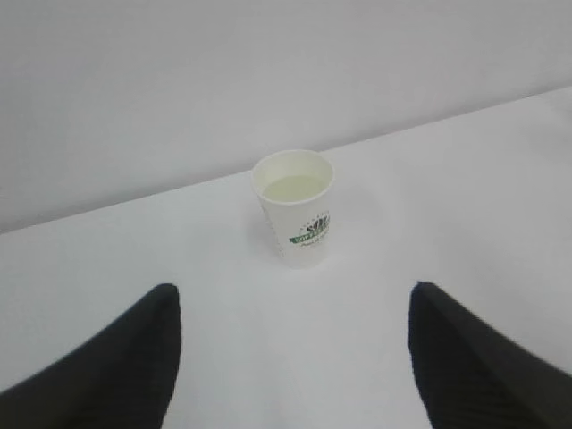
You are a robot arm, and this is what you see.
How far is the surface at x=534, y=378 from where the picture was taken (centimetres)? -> around 7.2 centimetres
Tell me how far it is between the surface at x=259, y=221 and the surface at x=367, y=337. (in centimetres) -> around 20.6 centimetres
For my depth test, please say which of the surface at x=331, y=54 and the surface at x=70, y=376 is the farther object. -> the surface at x=331, y=54
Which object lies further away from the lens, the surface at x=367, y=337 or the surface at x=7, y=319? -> the surface at x=7, y=319
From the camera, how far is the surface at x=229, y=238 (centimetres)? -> around 54.5 centimetres
